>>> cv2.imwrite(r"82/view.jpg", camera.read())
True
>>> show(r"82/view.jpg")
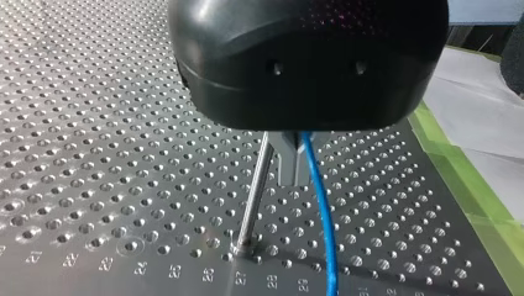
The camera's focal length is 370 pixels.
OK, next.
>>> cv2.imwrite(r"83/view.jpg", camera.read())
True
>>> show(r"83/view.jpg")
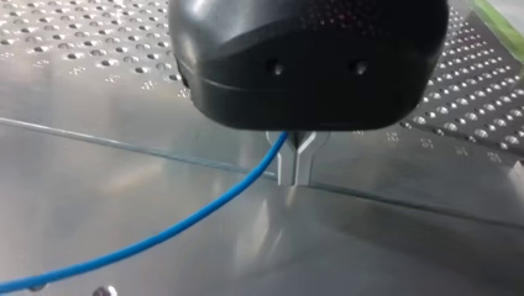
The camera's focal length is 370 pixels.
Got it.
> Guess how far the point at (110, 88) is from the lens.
around 20.1 cm
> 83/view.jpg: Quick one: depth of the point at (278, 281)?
around 12.8 cm
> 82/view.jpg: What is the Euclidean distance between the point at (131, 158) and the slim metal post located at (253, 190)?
around 13.2 cm
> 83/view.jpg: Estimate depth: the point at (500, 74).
around 32.1 cm
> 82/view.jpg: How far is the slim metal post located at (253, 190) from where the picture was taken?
around 21.8 cm
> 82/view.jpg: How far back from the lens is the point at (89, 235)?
around 23.5 cm
